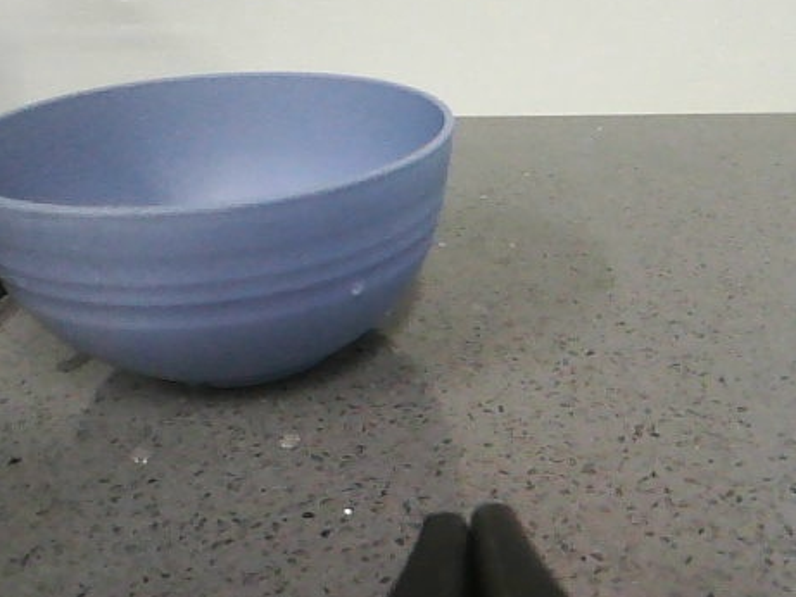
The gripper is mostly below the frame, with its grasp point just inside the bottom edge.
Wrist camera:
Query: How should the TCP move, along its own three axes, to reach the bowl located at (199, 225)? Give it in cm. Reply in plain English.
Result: Go 6.4 centimetres to the left, 2.7 centimetres up and 9.9 centimetres forward.
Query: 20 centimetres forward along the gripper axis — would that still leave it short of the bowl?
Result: Nope.
